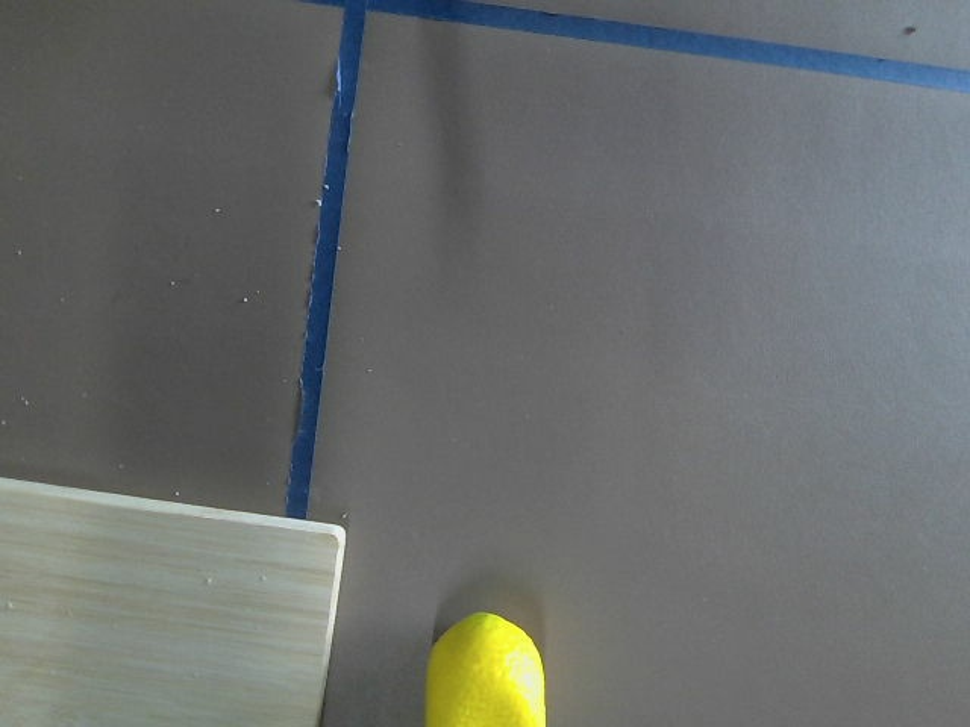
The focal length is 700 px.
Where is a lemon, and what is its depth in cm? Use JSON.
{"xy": [487, 680], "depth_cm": 28.8}
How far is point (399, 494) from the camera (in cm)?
32.9
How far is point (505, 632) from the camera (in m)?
0.305
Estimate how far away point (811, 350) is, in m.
0.334
